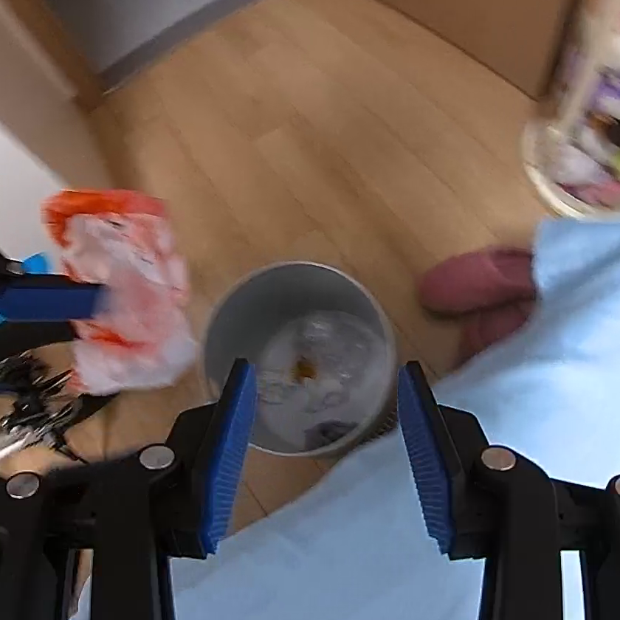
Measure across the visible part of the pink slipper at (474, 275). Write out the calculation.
Real span ≈ 9.5 cm
Edges: (469, 252), (482, 308)
Span in the image = √((482 - 469)² + (308 - 252)²) = 57 px
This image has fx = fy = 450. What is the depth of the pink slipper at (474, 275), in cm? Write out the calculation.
Distance from the camera = focal length × real span / span in the image = 450 × 9.5 / 57 = 75.0 cm
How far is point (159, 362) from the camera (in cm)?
17.8
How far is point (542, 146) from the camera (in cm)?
76.4
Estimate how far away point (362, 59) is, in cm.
102.7
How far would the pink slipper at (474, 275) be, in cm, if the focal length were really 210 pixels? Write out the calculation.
Distance from the camera = focal length × real span / span in the image = 210 × 9.5 / 57 = 35.0 cm
